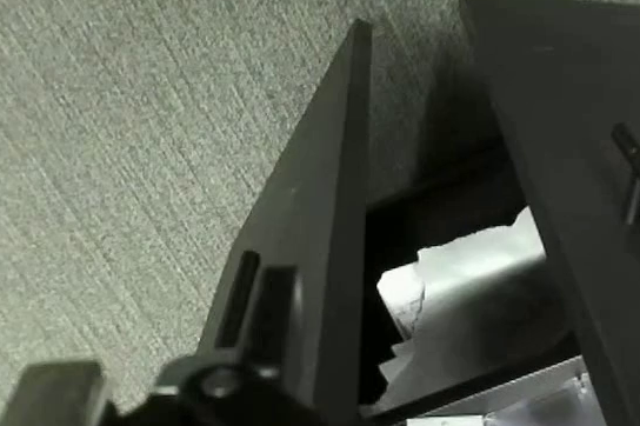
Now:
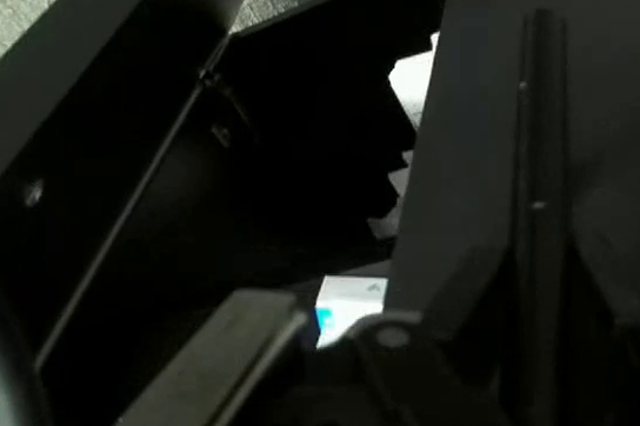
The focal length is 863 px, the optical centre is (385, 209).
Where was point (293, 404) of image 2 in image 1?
on the gripper
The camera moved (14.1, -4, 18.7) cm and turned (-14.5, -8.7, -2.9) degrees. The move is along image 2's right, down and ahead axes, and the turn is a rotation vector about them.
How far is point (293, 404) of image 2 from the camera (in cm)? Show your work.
In image 1: it moves with the camera, so can't triangulate
Estimated depth ≈ 10.9 cm
